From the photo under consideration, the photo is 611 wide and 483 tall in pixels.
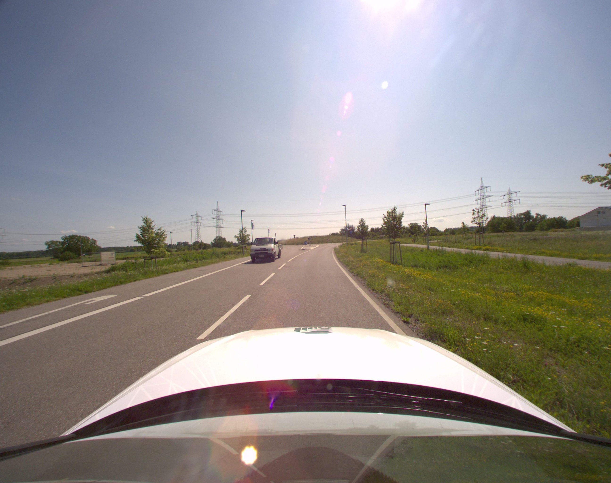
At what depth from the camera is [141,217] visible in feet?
50.3

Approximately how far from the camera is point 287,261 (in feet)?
54.9

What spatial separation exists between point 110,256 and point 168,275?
31.5 metres

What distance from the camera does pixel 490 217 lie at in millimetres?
26557

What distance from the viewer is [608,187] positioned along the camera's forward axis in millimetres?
3956

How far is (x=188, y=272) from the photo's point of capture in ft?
42.9

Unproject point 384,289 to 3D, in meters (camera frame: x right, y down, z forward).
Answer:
(2.08, 1.37, 6.41)

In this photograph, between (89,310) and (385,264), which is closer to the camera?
(89,310)

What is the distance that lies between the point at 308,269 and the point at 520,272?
974 cm

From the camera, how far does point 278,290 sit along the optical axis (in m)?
7.09

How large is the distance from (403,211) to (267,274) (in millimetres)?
10365

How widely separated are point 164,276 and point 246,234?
20.1m

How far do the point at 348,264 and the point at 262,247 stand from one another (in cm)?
733

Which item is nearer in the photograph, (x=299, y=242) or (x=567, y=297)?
(x=567, y=297)

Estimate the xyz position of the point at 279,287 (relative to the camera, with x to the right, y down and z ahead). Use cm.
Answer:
(-100, 153, 752)

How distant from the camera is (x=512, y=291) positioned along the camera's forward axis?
25.2 ft

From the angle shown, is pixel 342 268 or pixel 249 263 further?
pixel 249 263

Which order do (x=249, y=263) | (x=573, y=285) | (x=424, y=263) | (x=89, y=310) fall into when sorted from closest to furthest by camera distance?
(x=89, y=310), (x=573, y=285), (x=424, y=263), (x=249, y=263)

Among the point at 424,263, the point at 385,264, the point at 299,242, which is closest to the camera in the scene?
the point at 385,264

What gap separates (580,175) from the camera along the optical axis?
4371mm

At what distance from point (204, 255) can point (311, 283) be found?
34.3 metres

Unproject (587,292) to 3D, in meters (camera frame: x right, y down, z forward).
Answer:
(8.28, 1.54, 6.81)

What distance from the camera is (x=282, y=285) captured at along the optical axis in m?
7.86
